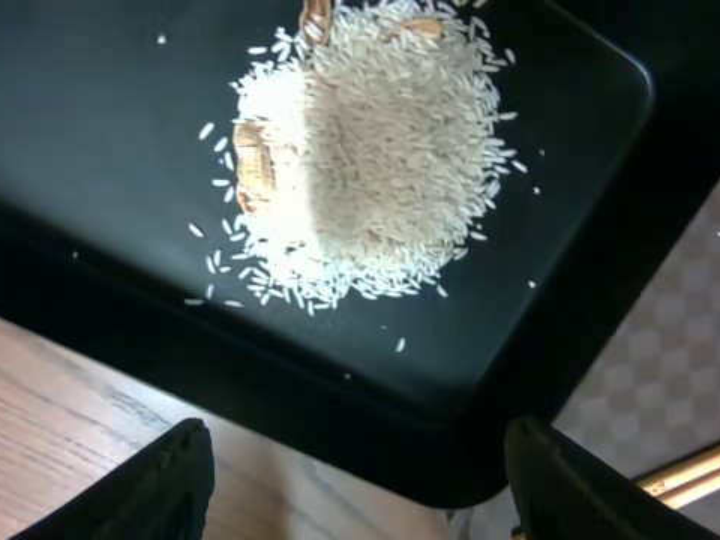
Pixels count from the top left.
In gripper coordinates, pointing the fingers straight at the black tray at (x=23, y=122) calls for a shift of 12 centimeters left and 4 centimeters up.
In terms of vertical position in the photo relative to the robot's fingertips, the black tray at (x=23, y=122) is further up.
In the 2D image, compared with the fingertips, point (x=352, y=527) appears lower.
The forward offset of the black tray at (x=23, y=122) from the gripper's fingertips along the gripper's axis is 11 centimeters.
